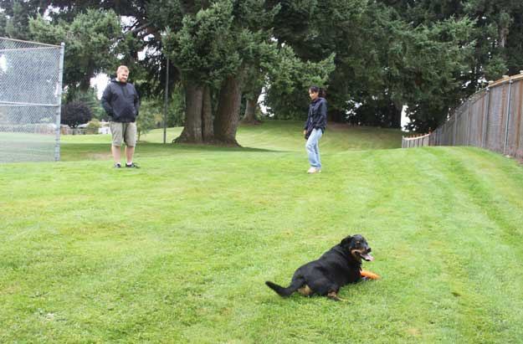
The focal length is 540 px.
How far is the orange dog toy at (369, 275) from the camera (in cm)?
477.1
